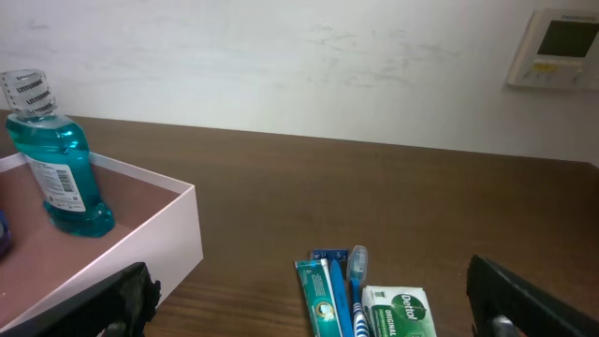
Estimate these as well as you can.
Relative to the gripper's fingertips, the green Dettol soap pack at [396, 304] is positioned 82 mm to the right, 137 mm down and 110 mm forward.
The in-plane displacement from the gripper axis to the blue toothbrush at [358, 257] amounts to 62 mm to the right and 139 mm down.
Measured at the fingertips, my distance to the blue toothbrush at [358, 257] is 228 mm.
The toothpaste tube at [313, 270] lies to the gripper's right.
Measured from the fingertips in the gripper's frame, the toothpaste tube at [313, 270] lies 15 mm to the right, 150 mm down and 163 mm forward.
